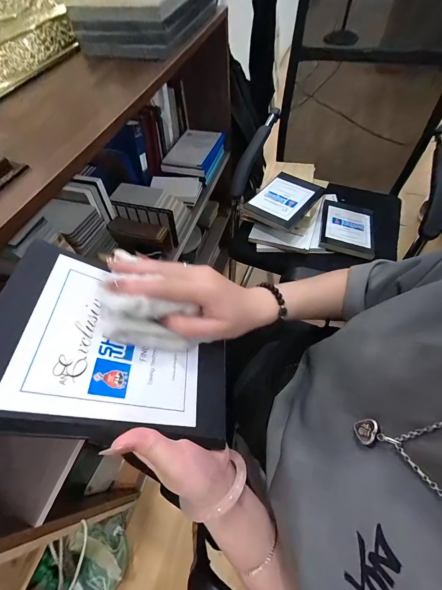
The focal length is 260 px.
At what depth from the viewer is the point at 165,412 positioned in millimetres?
226

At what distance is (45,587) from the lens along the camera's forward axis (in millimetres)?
610

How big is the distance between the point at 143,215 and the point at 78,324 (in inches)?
20.10

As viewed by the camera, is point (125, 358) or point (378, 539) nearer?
point (378, 539)

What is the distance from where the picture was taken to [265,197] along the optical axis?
0.749m

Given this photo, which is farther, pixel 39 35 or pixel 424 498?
pixel 39 35

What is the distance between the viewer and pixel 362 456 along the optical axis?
19.9cm

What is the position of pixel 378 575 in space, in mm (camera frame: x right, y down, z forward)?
(91, 163, 150)

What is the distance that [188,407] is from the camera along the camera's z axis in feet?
0.786

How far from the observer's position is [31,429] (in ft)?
0.548

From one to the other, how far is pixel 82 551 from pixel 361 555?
82.3cm

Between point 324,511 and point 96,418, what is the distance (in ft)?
0.595

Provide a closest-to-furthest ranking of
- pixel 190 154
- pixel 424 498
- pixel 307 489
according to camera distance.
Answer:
pixel 424 498, pixel 307 489, pixel 190 154

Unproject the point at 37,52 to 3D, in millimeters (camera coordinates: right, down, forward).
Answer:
(-344, -456, 487)

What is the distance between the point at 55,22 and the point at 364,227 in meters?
0.878

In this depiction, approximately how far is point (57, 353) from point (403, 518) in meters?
0.256

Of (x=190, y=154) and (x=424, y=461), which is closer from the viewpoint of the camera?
(x=424, y=461)

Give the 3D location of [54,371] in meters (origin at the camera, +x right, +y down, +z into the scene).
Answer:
(-0.122, 0.056, 0.190)

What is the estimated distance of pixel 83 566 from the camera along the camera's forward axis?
0.638 metres

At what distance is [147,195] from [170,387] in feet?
2.128

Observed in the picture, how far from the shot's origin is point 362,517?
17.2 centimetres

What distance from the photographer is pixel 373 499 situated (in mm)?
175

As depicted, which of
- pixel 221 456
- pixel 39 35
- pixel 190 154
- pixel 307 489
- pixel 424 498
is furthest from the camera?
pixel 190 154
